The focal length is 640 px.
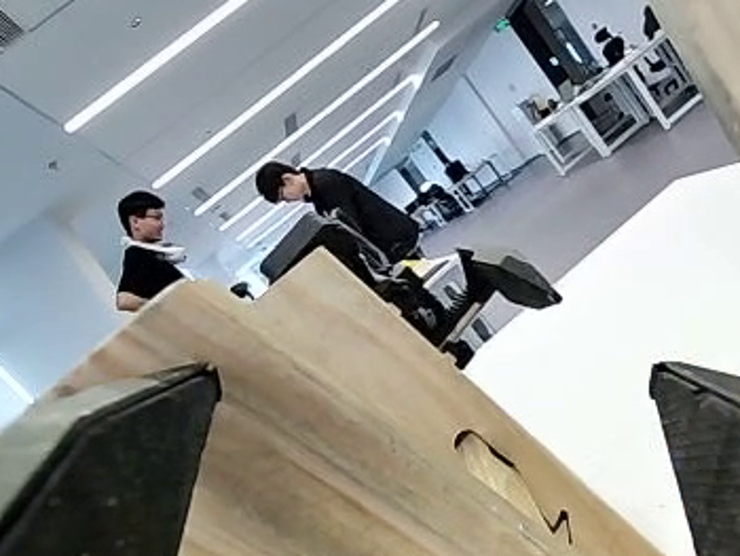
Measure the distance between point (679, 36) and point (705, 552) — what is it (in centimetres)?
22.2

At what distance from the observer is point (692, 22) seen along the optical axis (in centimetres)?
23.8

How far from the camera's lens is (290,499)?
118 millimetres

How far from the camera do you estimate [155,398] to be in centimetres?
8.1

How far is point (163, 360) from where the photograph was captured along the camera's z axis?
0.105 meters

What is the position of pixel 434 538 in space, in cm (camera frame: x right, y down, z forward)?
(1.3, 5.4, 12.7)

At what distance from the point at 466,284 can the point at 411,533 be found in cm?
27.2

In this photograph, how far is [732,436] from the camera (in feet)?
0.239

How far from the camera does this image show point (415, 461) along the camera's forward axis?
12.7 cm

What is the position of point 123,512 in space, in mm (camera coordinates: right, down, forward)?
(-28, 27, 72)

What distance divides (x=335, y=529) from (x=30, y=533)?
7.3 centimetres

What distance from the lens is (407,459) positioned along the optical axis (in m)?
0.126

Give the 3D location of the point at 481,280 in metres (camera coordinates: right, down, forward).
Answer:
(0.067, 0.001, 0.383)

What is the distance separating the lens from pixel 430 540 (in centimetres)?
12.7

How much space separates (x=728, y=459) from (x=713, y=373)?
1.6 cm

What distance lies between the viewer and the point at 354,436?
4.83 inches
